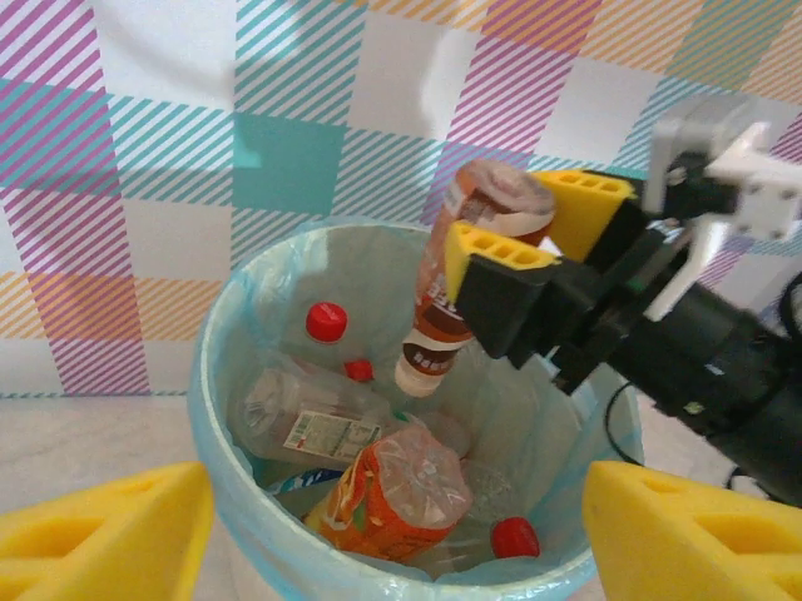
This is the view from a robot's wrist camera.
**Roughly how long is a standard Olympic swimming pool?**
It is 50 metres long.

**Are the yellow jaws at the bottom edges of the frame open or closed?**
Open, wide apart

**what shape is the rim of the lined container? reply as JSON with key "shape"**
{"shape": "round"}

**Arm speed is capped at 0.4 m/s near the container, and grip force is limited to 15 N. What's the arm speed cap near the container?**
0.4 m/s

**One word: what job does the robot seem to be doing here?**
Sorting

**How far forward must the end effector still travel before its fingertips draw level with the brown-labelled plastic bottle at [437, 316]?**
19.0 cm.

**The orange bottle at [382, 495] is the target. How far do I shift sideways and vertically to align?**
Left 0.6 cm / down 12.2 cm.

